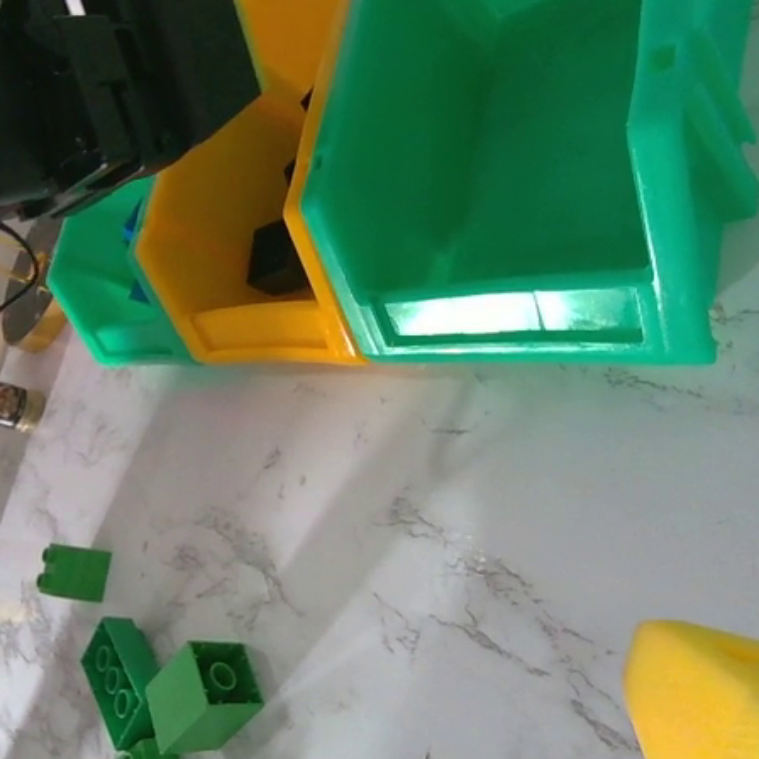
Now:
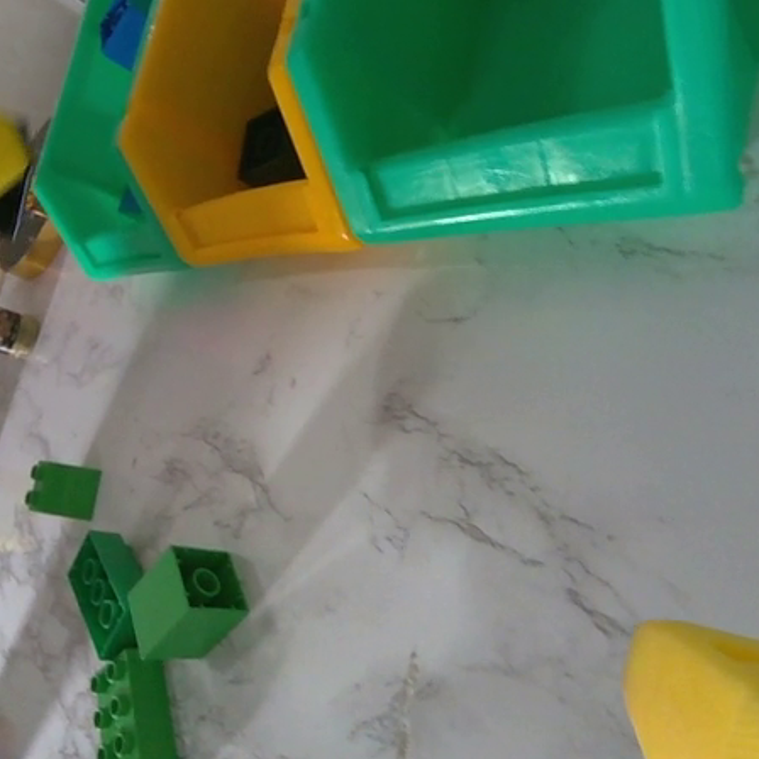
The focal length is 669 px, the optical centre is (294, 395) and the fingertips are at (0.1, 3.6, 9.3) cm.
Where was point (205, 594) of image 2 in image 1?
[222, 689]
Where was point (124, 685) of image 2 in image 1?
out of view
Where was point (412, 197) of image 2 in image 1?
[417, 328]
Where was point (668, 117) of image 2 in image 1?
[646, 286]
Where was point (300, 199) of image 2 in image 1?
[311, 318]
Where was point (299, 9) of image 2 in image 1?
[311, 159]
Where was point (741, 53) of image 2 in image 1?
[707, 226]
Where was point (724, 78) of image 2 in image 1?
[694, 262]
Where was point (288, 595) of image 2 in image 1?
[303, 690]
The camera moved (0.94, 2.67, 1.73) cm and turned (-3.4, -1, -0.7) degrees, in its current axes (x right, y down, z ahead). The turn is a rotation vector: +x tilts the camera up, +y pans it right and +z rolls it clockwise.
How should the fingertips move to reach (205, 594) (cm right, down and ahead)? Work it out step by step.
Same point in image 1: (222, 689)
Lens distortion: small
Without the rotation = (222, 689) rotated by (3.4, 1, 0.7) degrees = (232, 642)
Shift in y = 642 - 594 = 48 px
Pixels from centre = 642 - 395 = 247 px
Depth = (focal length * move down - pixels from centre * move ahead) / shift = (669 * 2.67 - 247 * 1.73) / 48 = (1786.23 - 427.31) / 48 = 1358.92 / 48 = 28.3 cm
Right of the camera = (x - centre x) * depth / focal length = (205 - 294) * 28.3 / 669 = -3.8 cm
Down from the camera = (y - centre y) * depth / focal length = (594 - 395) * 28.3 / 669 = 8.4 cm
Offset = (right, down, depth) - fingertips = (-3.8, 8.4, 28.3) - (0.1, 3.6, 9.3) = (-3.9, 4.8, 19.0) cm
Would the fingertips close on that exact spot? no
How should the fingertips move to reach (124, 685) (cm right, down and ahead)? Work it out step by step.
Same point in image 1: out of view, so can't triangulate
Depth by eye ~ 30.5 cm
Right of the camera = (x - centre x) * depth / focal length = (124 - 294) * 30.5 / 669 = -7.8 cm
Down from the camera = (y - centre y) * depth / focal length = (685 - 395) * 30.5 / 669 = 13.2 cm
Offset = (right, down, depth) - fingertips = (-7.8, 13.2, 30.5) - (0.1, 3.6, 9.3) = (-7.9, 9.6, 21.2) cm
Would the fingertips close on that exact spot? no
